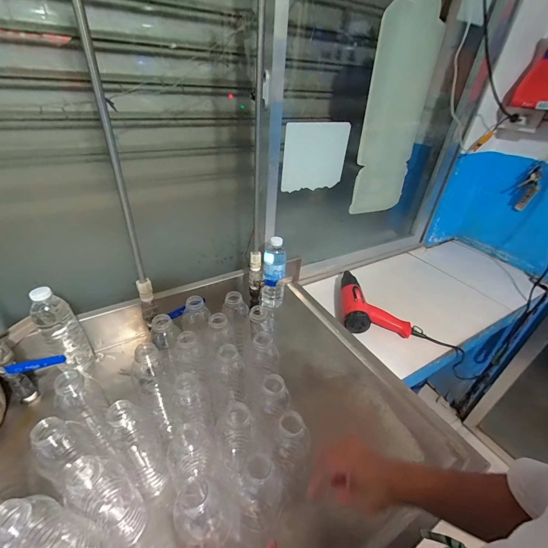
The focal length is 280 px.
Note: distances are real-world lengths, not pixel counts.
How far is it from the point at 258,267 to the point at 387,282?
0.581 metres

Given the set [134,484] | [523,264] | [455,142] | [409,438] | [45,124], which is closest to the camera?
[134,484]

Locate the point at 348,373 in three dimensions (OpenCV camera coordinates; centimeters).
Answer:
(17.0, 22.7, 64.6)

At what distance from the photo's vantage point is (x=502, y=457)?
1367 millimetres

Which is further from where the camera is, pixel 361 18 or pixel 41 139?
pixel 361 18

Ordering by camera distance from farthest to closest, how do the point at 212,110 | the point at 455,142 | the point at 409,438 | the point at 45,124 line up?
the point at 455,142
the point at 212,110
the point at 45,124
the point at 409,438

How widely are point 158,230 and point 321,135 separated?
47.8cm

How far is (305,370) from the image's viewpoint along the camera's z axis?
2.118ft

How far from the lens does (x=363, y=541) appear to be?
1.415 ft

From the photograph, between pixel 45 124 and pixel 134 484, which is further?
pixel 45 124

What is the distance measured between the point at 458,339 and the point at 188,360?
2.889ft

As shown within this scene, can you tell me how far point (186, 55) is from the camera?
0.710 meters

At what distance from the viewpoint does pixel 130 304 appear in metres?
0.651

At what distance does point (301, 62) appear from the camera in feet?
2.694

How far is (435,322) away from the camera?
3.162 ft

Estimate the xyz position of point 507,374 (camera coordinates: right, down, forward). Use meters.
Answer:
(1.079, 0.462, 1.308)

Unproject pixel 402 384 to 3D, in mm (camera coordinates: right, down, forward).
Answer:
(283, 243, 623)

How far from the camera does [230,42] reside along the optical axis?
71.8 centimetres

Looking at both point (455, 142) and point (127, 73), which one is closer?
point (127, 73)

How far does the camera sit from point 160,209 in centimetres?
87.2

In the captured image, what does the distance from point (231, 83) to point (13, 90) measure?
503 mm

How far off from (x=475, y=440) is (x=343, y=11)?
6.223 ft

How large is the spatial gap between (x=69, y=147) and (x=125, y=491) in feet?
2.419
